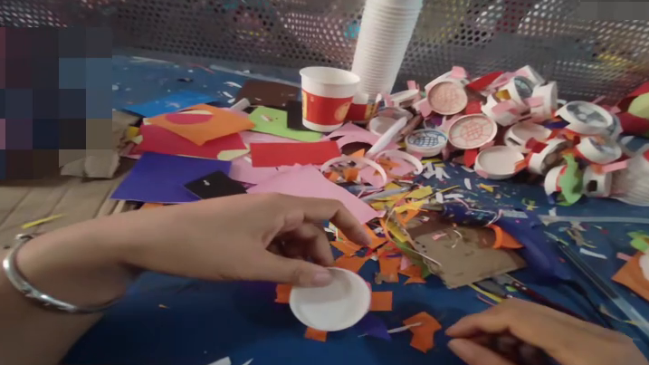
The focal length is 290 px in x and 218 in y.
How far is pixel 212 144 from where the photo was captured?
1.162 ft

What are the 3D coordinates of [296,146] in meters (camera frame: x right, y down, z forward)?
(-0.034, -0.056, 0.373)

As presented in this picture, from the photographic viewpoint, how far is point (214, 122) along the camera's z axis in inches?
15.24

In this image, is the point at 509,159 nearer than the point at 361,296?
No

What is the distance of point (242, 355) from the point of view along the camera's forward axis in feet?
0.57

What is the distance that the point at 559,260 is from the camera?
0.25 metres

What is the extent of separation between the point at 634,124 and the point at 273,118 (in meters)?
0.57

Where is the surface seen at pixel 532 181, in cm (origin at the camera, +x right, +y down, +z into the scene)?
(26.1, 0.0, 36.9)

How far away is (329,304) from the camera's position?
180 millimetres

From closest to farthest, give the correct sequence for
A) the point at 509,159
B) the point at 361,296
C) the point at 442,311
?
the point at 361,296 → the point at 442,311 → the point at 509,159

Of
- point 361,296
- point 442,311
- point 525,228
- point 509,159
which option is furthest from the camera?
point 509,159

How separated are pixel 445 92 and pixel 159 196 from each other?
362 millimetres

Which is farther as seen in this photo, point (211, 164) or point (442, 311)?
point (211, 164)

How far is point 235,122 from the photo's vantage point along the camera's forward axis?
39.4 centimetres

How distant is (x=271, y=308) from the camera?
0.20 meters

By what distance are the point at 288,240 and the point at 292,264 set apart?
0.172 ft

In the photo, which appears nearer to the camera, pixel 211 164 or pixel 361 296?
pixel 361 296

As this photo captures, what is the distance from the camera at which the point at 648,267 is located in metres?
0.26

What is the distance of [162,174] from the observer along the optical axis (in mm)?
291

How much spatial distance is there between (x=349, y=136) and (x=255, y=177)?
0.15 metres

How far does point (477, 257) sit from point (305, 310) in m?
0.17

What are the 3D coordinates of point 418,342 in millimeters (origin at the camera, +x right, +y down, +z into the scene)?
(69, 153, 189)

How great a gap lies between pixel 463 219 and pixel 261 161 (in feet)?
0.75
